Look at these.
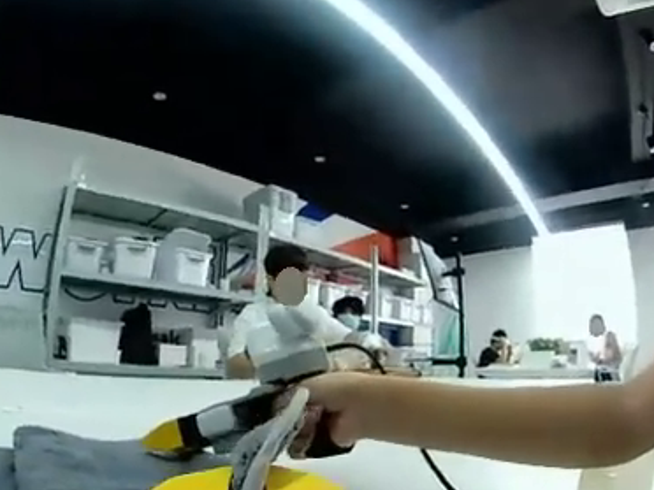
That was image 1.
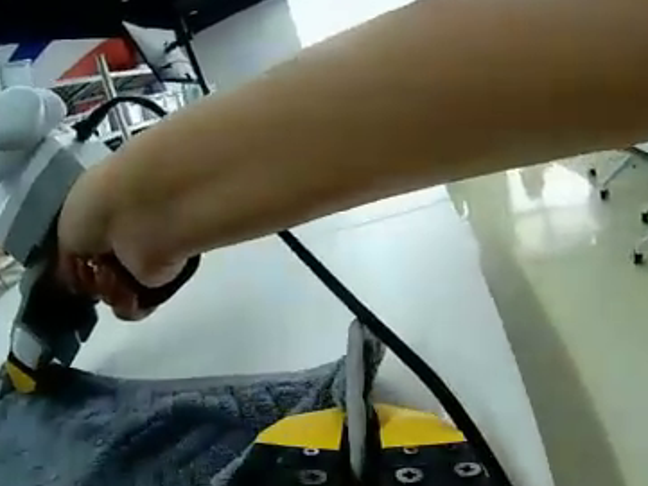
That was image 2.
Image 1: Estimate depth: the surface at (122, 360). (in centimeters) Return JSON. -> {"result_cm": 215}
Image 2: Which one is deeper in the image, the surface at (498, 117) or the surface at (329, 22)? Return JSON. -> {"result": "surface at (329, 22)"}
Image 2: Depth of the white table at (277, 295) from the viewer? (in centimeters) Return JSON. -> {"result_cm": 24}
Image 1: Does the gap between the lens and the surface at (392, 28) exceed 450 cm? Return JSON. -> {"result": false}
